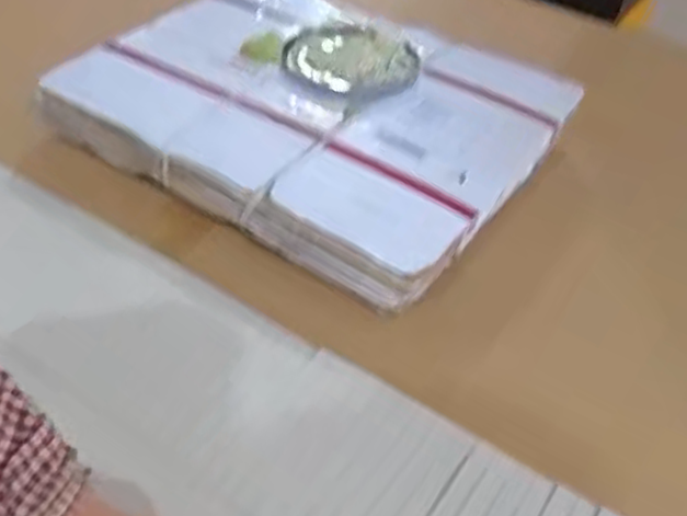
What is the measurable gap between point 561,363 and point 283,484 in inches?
23.35

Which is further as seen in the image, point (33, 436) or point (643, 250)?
point (643, 250)

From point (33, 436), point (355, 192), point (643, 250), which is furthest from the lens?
point (643, 250)

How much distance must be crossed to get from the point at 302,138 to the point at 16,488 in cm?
50.6

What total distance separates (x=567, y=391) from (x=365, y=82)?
1.666 feet

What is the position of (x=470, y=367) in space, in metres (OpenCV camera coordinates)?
(0.181, 0.156, 1.168)

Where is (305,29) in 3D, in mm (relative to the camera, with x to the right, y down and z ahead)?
(-48, -286, 991)

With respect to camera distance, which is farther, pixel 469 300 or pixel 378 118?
pixel 469 300

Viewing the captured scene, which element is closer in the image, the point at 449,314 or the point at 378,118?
the point at 378,118

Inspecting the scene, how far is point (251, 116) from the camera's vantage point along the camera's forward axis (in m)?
0.872

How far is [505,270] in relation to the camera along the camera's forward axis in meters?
1.119

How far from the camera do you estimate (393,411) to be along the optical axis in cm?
68.2

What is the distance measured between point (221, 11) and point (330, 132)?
0.294 metres

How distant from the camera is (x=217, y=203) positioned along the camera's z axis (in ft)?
2.676

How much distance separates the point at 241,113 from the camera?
875 millimetres

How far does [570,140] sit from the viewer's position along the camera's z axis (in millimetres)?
1066

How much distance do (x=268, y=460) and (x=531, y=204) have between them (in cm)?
60.6

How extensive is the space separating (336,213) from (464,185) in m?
0.132

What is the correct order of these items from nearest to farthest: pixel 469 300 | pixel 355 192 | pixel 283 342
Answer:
pixel 283 342 → pixel 355 192 → pixel 469 300

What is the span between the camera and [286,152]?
84.6cm

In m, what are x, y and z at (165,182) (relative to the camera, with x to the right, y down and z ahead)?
(-0.189, -0.081, 0.843)

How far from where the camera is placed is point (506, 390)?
3.774 feet

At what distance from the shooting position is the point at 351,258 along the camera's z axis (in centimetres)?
76.5
